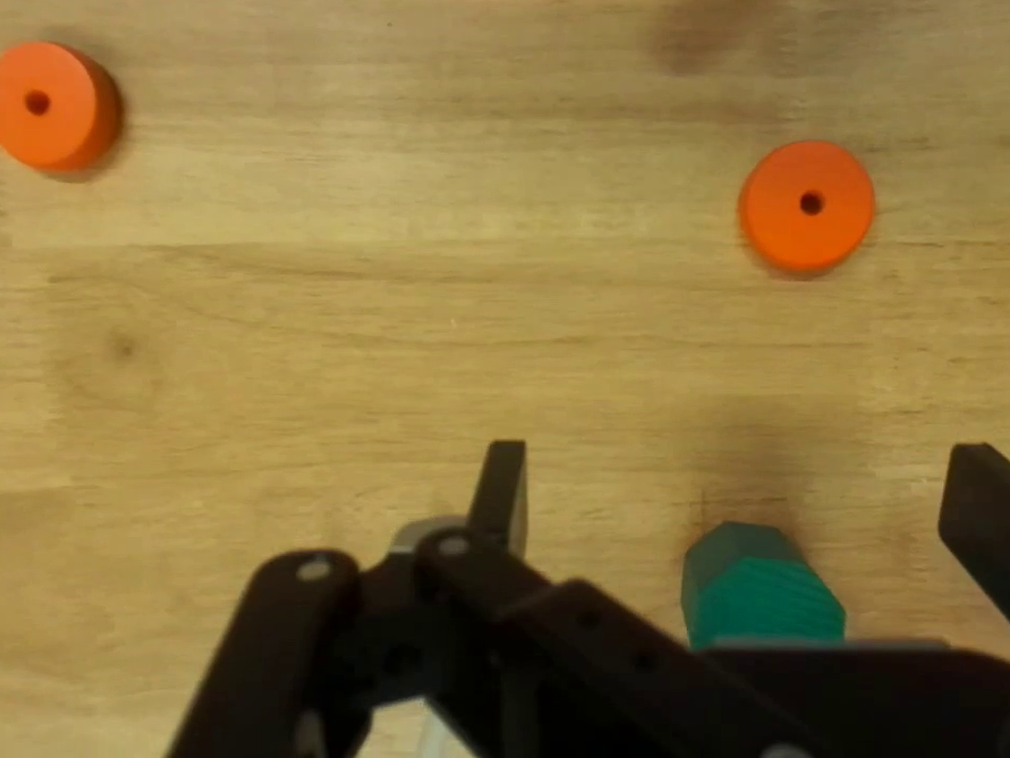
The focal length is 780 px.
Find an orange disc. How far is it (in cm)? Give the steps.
Position in the image: (809, 185)
Endpoints: (762, 255), (850, 156)
Span in the image = sqrt((850 - 762)^2 + (255 - 156)^2) = 132 px
True span: about 3.7 cm
Distance from the camera = focal length * true span / span in the image = 780 * 3.7 / 132 = 21.9 cm
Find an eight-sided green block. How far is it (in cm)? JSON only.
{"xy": [757, 596], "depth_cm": 19.2}
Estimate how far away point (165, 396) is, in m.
0.245
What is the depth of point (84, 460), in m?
0.248
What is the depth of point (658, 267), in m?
0.236
